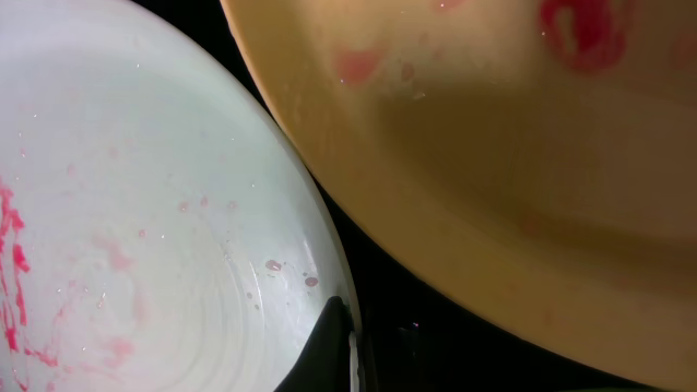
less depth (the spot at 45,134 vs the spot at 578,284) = spot at 578,284
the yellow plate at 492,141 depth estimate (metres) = 0.074
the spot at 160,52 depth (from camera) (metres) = 0.089
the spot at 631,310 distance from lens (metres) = 0.071
